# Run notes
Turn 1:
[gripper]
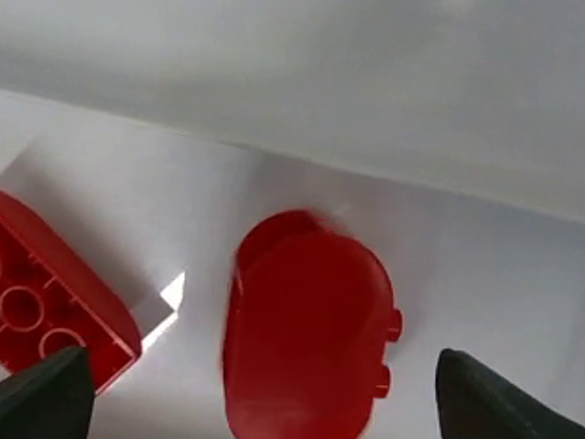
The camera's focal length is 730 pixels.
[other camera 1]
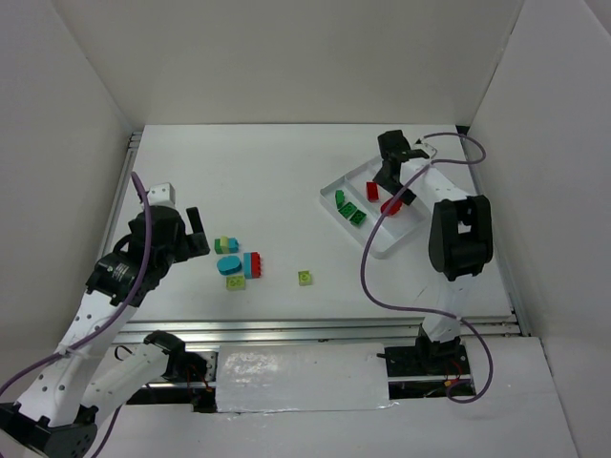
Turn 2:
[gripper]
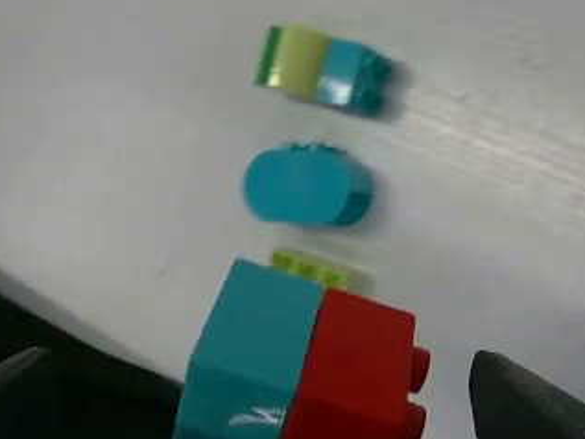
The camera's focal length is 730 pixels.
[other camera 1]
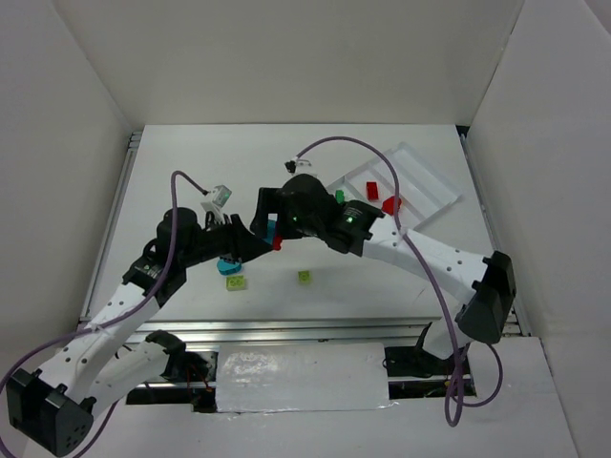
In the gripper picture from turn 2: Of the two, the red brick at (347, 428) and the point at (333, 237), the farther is the point at (333, 237).
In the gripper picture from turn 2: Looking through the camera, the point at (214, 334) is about 14.0 centimetres away.
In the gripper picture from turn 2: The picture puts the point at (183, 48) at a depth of 45.6 centimetres.
